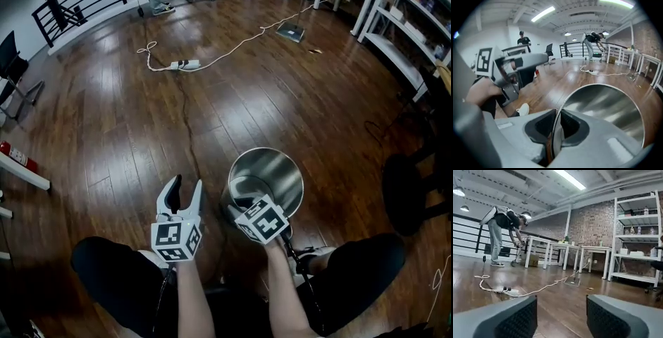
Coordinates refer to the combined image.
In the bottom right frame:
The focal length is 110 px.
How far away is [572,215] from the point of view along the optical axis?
4305mm

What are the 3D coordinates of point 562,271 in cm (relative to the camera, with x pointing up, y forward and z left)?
(-46.0, 286.8, -12.2)

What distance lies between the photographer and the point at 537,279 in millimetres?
1631

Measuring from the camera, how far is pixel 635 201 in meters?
2.005

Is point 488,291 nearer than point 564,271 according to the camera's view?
Yes

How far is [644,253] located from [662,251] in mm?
758

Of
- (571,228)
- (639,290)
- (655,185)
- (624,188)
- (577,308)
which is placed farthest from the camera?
(571,228)

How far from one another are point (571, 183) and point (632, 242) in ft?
9.485

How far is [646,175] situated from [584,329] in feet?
11.476

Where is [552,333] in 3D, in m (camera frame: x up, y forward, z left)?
(-0.441, 0.528, 0.032)

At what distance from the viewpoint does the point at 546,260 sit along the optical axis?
2805mm

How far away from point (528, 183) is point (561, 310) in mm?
4452

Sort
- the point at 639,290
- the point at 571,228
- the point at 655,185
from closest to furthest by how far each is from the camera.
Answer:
the point at 639,290, the point at 655,185, the point at 571,228

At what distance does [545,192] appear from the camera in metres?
4.288

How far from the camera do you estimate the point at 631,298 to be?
116.4cm

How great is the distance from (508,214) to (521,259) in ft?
4.832

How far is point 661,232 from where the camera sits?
60.19 inches

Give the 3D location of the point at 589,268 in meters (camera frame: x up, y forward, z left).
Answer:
(-0.460, 3.316, -0.997)

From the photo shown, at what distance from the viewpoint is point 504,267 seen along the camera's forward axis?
2.033 meters

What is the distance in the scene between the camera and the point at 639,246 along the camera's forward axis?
234.8 centimetres

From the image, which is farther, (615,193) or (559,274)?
(615,193)

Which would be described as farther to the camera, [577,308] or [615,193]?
[615,193]

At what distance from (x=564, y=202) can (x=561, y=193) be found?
58.9 cm
